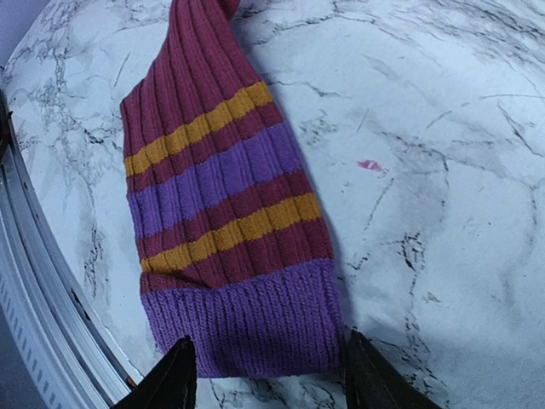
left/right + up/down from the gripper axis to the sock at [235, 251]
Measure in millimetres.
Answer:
13 millimetres to the left; 22 millimetres up
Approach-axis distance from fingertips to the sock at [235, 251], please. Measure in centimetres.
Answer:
3.0 centimetres
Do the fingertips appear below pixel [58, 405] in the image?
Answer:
no
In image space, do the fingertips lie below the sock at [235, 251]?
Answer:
yes
